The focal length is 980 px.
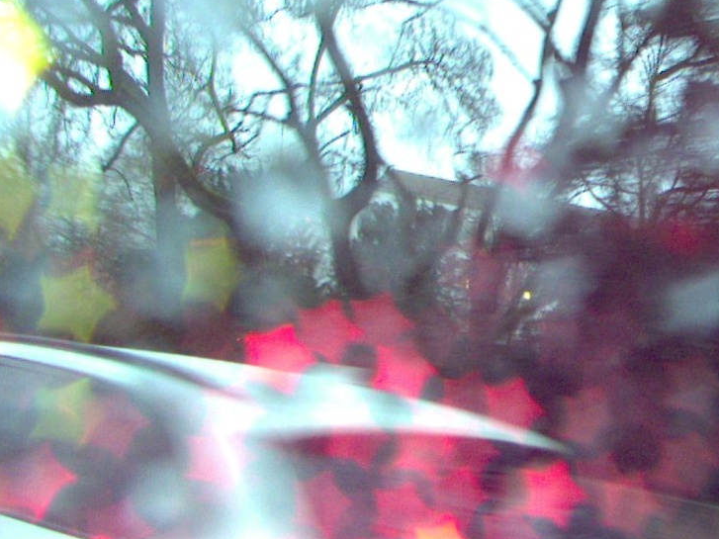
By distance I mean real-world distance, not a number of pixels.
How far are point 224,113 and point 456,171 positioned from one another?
193 inches

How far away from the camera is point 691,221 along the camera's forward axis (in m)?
7.99

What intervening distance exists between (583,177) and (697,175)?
1385 mm

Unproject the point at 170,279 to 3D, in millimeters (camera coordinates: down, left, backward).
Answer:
(183, 2693, -15233)

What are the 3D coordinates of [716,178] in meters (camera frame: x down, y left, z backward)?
(-0.81, -3.19, -8.47)

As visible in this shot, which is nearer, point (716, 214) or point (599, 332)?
point (716, 214)

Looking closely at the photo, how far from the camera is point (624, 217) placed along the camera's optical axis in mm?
8285

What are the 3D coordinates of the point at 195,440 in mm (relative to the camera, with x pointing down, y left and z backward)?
(401, 385, -2432)

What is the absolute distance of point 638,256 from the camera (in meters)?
8.43

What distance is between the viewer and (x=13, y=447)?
9.44 feet

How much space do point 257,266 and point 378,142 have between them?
923 cm

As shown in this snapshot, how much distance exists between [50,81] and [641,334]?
49.1ft

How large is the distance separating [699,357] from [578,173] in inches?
88.8

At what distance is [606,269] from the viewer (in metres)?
8.67

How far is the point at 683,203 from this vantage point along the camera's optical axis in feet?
31.7

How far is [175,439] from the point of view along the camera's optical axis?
244 cm

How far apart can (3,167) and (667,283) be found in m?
19.8

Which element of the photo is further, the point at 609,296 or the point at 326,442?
the point at 609,296

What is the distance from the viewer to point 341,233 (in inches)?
587

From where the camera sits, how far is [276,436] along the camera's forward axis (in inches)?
90.3

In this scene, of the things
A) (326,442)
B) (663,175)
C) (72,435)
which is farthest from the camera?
(663,175)

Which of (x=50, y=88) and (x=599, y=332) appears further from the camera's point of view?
(x=50, y=88)

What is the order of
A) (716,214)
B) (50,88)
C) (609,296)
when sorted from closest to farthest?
1. (716,214)
2. (609,296)
3. (50,88)
